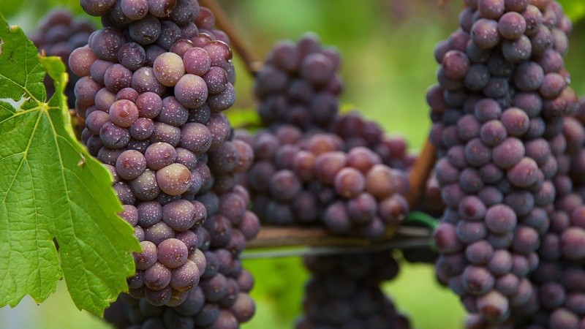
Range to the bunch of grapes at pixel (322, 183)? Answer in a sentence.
It's roughly 49.5 cm from the lens.
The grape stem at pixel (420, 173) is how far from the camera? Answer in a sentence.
The camera is 49.2 cm from the grape stem at pixel (420, 173).
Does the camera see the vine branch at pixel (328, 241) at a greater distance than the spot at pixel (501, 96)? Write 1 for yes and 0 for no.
1
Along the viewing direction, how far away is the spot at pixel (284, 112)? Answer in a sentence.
The depth is 52.9 cm.
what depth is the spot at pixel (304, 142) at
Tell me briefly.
Close to 51.2 cm.
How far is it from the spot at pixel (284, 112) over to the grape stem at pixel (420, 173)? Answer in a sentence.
That's roughly 7.8 cm.
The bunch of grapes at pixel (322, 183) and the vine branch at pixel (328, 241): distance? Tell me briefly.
Approximately 2.7 cm.
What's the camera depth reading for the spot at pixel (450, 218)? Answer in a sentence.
It's 44.9 cm away.
